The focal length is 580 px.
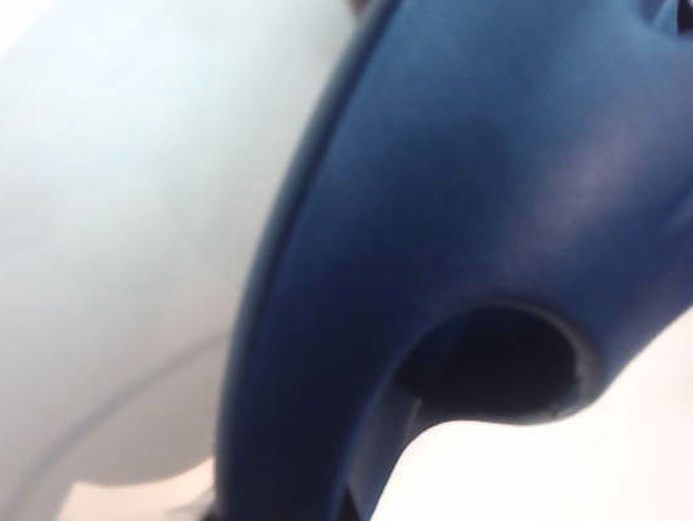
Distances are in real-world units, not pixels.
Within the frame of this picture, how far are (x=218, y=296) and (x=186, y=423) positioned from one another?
3.9 cm

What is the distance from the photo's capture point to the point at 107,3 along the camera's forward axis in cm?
17.3

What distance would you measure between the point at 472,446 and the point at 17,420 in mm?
161

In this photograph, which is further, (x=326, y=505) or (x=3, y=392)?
(x=3, y=392)

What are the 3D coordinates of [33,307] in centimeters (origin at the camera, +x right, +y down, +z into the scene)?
(-8.3, 1.2, 15.5)

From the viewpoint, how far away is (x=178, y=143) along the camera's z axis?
0.180m

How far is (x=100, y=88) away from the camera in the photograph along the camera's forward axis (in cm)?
16.9

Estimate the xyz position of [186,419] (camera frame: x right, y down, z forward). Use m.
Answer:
(-0.047, 0.047, 0.173)

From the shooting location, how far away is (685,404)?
0.316 meters

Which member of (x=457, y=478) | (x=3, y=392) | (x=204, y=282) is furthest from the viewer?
(x=457, y=478)

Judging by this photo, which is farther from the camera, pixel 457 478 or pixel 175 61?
pixel 457 478

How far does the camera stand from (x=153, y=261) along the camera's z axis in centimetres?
17.3

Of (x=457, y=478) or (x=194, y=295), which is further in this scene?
(x=457, y=478)

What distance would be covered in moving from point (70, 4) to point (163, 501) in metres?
0.146

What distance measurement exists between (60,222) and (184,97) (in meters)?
0.055

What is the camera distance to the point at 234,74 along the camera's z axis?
19.3cm

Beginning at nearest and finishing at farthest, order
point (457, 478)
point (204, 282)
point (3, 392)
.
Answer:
point (3, 392)
point (204, 282)
point (457, 478)

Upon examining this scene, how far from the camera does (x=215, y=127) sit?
0.616ft

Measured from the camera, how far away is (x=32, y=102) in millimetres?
159

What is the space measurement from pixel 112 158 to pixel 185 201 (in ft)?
0.078

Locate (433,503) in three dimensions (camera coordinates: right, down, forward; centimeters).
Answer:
(3.2, 9.1, 21.8)

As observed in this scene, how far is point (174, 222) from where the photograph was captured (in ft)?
0.582

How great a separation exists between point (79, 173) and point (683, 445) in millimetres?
316
